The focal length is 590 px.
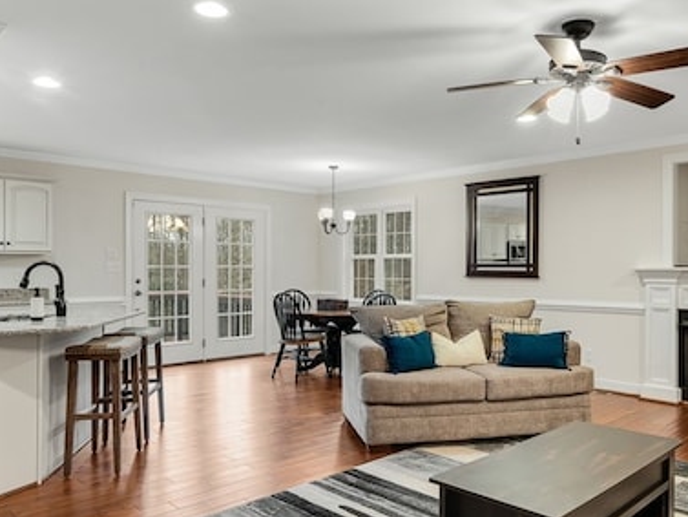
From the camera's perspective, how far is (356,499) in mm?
3045

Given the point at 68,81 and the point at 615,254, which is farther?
the point at 615,254

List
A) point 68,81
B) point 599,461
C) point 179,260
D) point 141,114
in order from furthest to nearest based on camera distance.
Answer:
point 179,260 → point 141,114 → point 68,81 → point 599,461

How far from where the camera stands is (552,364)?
13.6 ft

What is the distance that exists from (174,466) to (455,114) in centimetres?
318

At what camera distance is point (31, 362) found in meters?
3.40

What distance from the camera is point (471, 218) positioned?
6807 mm

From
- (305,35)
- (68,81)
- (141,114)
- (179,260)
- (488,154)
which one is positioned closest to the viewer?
(305,35)

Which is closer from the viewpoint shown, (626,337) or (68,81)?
(68,81)

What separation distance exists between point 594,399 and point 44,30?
5.00m

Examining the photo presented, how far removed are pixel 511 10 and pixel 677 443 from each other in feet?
6.76

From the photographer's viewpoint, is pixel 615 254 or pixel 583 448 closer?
pixel 583 448

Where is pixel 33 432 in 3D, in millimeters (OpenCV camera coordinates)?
(-1682, 952, 3394)

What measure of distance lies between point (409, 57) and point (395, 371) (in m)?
2.05

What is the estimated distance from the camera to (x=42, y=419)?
3.46 metres

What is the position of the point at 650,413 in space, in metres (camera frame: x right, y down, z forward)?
(2.57, 1.30, 4.68)

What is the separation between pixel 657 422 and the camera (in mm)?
4389

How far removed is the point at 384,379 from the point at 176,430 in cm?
167

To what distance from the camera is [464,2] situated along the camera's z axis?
105 inches

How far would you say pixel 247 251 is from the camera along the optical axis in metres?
8.10

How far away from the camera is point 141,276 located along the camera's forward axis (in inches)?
282

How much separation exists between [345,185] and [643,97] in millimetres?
5530

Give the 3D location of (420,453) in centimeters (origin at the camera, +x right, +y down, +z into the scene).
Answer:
(51, 127, 376)
